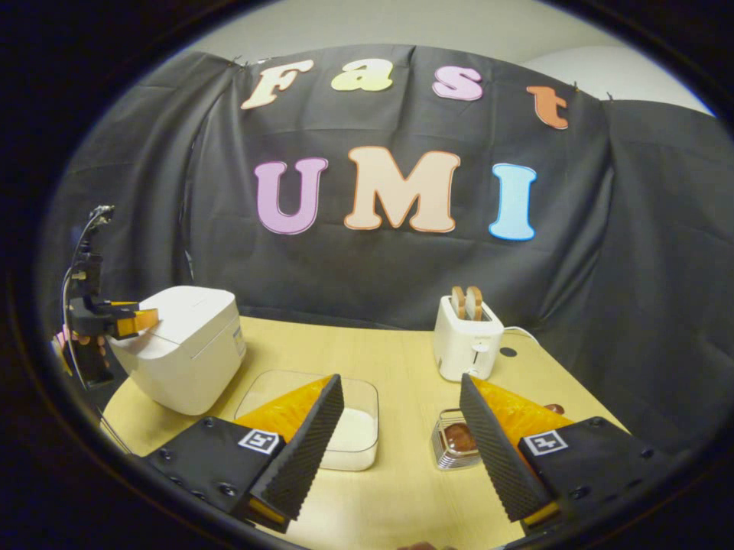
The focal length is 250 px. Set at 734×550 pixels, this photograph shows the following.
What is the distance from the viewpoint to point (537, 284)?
27.50 inches

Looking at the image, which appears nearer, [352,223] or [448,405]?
[448,405]

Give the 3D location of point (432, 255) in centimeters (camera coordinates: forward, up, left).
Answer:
(77.0, 7.3, -21.2)

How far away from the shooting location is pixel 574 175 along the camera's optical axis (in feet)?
1.96

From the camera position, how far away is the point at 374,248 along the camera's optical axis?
78.6cm

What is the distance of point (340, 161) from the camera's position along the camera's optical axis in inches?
28.04

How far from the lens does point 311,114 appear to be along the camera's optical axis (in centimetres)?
67.3

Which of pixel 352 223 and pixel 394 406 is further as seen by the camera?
pixel 352 223

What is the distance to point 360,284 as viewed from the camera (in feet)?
2.71

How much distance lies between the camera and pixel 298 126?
0.69 meters

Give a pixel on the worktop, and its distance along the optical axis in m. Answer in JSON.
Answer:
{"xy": [394, 367], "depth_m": 0.552}

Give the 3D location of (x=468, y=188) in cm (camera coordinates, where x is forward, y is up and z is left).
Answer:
(70.1, 32.9, -32.1)

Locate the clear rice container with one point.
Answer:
(355, 439)

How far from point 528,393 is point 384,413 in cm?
33.4

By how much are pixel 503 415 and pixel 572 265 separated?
87.9 cm

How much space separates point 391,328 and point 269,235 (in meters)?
0.58

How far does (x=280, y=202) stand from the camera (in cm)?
77.9

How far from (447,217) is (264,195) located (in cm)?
63.8

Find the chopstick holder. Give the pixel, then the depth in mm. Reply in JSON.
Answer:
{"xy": [453, 447], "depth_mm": 230}

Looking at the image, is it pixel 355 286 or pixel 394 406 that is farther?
pixel 355 286
